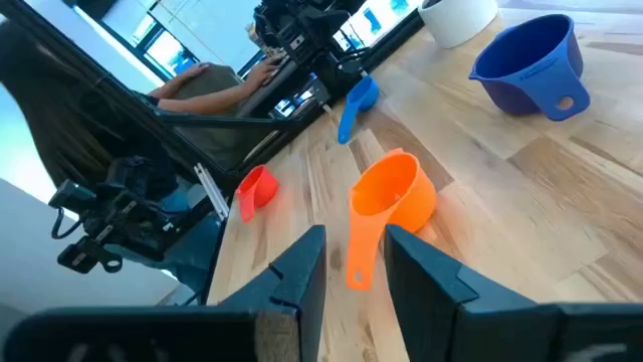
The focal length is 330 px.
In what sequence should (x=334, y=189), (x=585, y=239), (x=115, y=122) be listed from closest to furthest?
(x=585, y=239) < (x=334, y=189) < (x=115, y=122)

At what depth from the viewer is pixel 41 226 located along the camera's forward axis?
8.166 feet

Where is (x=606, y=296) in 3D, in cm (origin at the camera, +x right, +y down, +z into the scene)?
(15.8, 6.5, 18.2)

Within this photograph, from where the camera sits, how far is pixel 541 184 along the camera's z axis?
255mm

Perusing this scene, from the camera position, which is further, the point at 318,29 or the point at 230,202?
the point at 230,202

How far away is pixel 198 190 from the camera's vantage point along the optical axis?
0.943 meters

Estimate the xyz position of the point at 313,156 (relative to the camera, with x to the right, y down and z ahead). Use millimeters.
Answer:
(-26, -48, 610)

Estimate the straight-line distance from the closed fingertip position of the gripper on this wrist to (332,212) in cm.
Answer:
33.0

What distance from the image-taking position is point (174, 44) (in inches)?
125.72

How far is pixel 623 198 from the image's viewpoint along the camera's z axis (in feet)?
0.685

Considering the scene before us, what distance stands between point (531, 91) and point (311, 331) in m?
0.271

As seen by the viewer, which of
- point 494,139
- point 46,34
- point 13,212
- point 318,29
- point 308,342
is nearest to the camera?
point 308,342

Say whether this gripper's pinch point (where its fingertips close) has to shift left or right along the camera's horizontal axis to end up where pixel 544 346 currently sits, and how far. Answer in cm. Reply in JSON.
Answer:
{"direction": "right", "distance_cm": 1.6}

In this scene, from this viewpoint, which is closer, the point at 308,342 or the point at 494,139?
the point at 308,342

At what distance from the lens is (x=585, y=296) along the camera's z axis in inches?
7.45

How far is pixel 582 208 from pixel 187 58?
3.649 metres

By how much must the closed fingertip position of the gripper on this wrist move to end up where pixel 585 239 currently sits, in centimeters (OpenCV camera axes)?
(15.6, 1.9, 9.9)

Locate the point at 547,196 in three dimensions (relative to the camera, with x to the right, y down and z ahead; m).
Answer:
(0.167, 0.011, 0.245)

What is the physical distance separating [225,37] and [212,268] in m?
3.053

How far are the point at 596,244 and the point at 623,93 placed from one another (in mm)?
142

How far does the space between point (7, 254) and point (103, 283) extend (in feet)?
2.241

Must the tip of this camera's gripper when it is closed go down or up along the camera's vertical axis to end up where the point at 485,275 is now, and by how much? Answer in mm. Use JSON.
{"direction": "down", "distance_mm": 50}

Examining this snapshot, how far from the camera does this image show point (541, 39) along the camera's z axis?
0.309 m

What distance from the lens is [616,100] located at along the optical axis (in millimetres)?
259

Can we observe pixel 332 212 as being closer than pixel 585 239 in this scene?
No

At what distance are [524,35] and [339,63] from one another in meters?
0.438

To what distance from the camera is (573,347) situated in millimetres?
36
